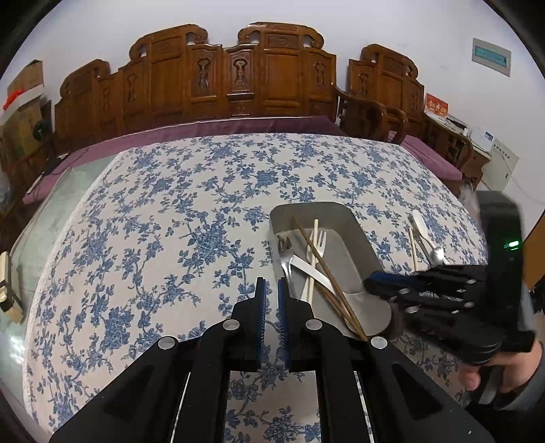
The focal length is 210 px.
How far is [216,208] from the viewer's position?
1.187ft

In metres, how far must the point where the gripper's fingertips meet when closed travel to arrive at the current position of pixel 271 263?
0.158

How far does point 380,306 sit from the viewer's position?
0.222 meters

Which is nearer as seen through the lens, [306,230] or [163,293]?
[163,293]

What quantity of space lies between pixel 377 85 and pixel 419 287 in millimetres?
1519

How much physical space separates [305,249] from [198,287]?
160mm

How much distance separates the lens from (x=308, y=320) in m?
0.083

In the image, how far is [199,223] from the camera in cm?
33.4

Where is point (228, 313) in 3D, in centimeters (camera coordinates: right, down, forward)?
(-5.3, 9.7, 23.4)

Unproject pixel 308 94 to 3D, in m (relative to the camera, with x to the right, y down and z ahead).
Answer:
(0.225, -0.847, 1.076)

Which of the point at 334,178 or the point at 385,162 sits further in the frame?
the point at 385,162

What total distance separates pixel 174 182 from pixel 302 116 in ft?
3.383

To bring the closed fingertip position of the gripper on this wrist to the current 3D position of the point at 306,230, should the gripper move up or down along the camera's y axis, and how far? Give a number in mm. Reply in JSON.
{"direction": "up", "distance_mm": 37}

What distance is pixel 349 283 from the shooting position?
268 millimetres

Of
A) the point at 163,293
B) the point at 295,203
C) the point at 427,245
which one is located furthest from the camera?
the point at 427,245

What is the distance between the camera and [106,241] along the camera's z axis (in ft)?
0.955

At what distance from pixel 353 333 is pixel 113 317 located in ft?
1.025

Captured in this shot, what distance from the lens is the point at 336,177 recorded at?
1.495 feet

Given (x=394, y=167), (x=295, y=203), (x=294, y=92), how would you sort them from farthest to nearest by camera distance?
(x=294, y=92) → (x=394, y=167) → (x=295, y=203)

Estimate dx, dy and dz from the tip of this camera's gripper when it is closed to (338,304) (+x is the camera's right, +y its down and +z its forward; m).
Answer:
(0.079, 0.051, 0.100)

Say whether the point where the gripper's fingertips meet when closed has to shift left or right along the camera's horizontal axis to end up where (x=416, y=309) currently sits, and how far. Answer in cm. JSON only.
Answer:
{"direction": "right", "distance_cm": 10.8}

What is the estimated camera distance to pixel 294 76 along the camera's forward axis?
1.010 metres

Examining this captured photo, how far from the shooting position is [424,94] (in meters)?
1.068

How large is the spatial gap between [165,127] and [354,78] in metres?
1.245

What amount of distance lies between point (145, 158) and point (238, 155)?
0.280m

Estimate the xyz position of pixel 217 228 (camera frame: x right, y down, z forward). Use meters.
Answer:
(-0.088, -0.005, 0.328)

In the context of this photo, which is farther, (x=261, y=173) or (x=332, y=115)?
(x=332, y=115)
